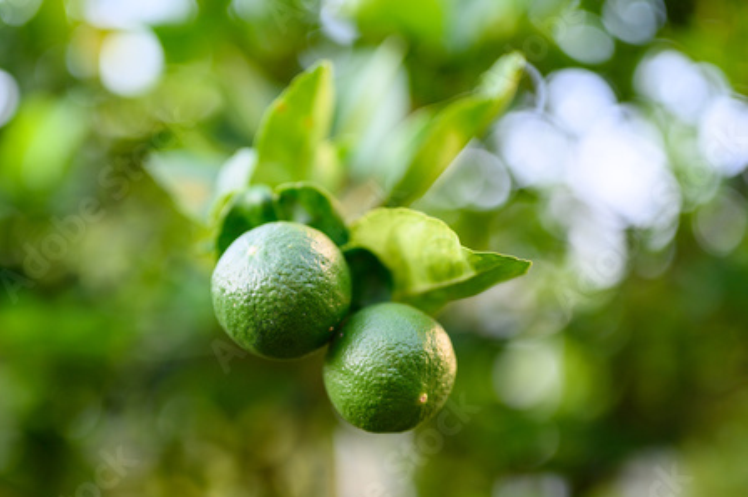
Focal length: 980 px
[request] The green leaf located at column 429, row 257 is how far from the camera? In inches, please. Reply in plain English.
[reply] Roughly 12.4 inches.
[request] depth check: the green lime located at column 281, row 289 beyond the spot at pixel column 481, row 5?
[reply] Nope
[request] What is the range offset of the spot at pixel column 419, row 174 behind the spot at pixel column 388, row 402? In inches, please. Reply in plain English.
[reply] Around 2.0 inches deeper.
